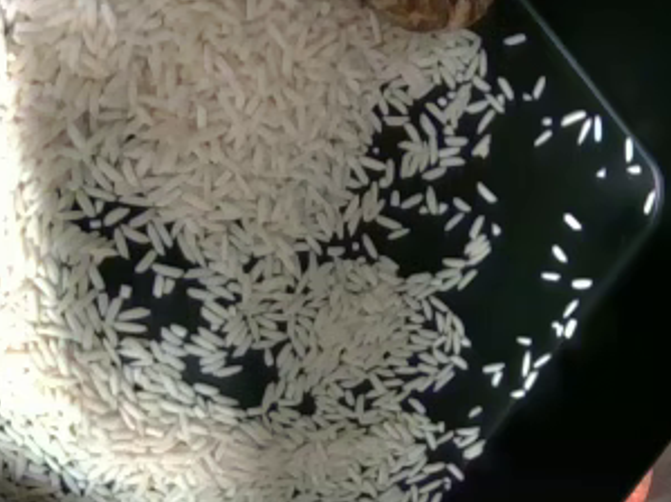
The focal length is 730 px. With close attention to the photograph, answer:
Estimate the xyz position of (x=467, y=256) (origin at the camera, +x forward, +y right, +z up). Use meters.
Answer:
(0.186, 0.034, -0.002)

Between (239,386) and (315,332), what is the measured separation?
0.022 m

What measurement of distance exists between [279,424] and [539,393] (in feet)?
0.248

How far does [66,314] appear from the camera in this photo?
15.4 centimetres

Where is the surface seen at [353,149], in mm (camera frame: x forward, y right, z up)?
(169, 4, 23)

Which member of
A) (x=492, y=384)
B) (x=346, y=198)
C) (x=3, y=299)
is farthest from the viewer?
(x=492, y=384)

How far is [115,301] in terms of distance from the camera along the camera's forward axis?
15.7cm

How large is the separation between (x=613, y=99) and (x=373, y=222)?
73 millimetres

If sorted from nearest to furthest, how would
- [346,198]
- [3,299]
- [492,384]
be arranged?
[3,299] → [346,198] → [492,384]

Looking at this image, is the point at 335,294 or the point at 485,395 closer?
the point at 335,294

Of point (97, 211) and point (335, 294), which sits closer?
point (97, 211)

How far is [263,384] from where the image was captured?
0.173 metres

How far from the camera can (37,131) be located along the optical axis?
0.478 ft

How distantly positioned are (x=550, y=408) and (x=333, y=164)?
0.093m

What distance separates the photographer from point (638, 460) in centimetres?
17.2

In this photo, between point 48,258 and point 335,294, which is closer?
point 48,258

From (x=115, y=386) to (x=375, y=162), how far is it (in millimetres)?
77

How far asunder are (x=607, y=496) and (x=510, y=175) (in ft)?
0.274

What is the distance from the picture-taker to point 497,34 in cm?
17.6

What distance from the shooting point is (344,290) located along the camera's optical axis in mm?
175

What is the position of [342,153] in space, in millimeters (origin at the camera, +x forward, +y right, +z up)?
(168, 2, 22)

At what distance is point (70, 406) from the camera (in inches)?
6.24

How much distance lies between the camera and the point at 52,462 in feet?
0.524
